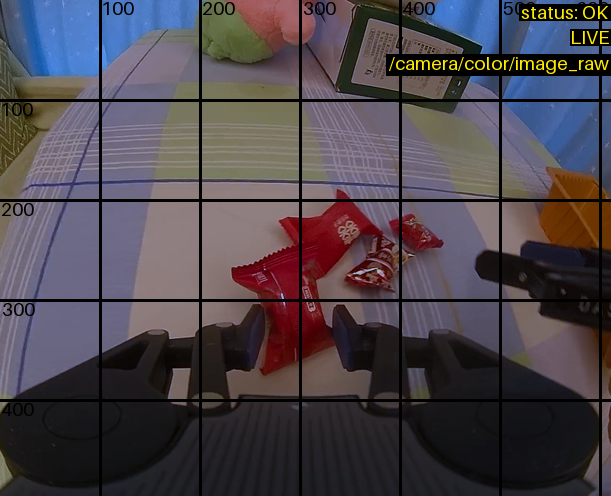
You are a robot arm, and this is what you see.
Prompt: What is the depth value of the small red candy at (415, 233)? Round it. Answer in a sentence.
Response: Its depth is about 9 in.

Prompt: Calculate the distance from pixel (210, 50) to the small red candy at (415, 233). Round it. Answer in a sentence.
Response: My estimate is 14 in.

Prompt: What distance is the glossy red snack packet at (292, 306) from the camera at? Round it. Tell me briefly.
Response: Close to 6 in.

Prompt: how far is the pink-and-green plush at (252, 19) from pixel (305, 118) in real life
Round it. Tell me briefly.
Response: Best guess: 6 in.

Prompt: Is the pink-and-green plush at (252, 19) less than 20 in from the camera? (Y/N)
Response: Y

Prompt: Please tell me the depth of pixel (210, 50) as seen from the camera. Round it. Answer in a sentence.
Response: That's 14 in.

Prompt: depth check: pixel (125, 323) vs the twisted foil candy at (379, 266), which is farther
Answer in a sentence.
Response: The twisted foil candy at (379, 266) lies farther out.

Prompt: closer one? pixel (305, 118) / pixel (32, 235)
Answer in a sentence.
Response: I'd say pixel (32, 235).

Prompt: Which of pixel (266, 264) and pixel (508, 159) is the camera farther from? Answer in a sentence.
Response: That's pixel (508, 159).

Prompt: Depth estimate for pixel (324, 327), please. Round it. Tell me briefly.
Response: Looks like 6 in.

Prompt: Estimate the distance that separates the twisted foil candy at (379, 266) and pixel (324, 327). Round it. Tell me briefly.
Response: Estimated: 3 in.

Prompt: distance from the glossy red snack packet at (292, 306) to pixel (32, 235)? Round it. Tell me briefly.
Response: Roughly 8 in in a straight line.

